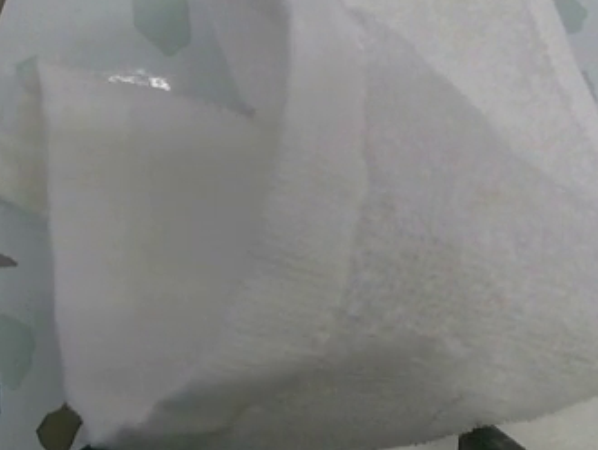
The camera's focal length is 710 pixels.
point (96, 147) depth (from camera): 161 mm
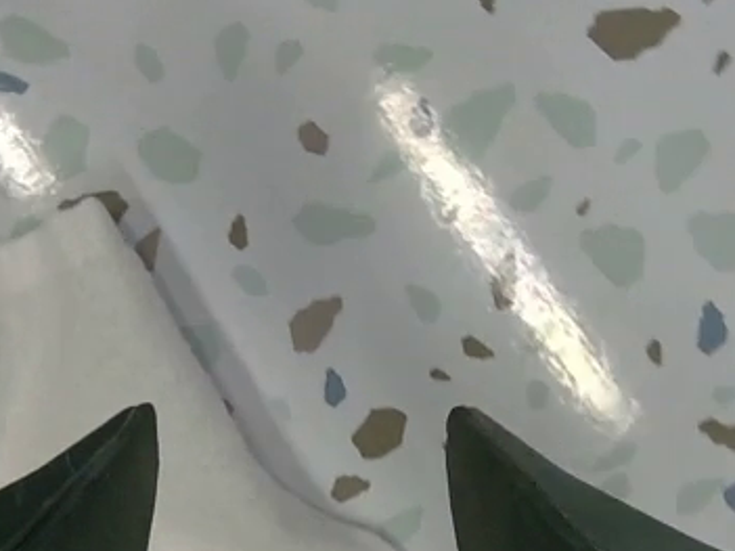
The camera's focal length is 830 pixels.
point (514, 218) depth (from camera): 249 mm
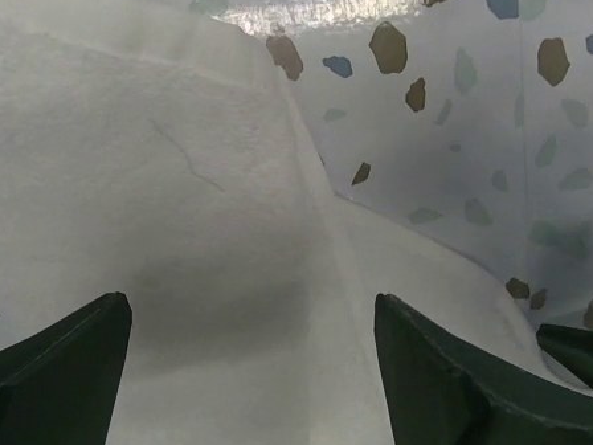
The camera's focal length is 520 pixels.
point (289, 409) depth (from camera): 219 mm
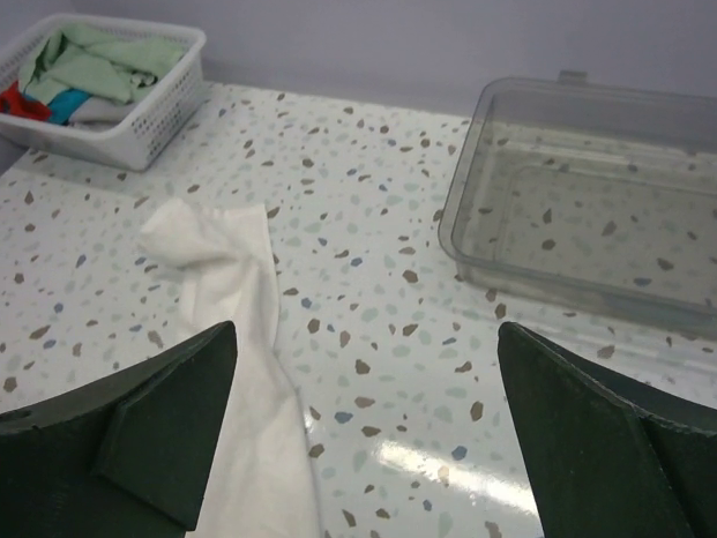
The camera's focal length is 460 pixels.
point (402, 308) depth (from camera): 528 mm
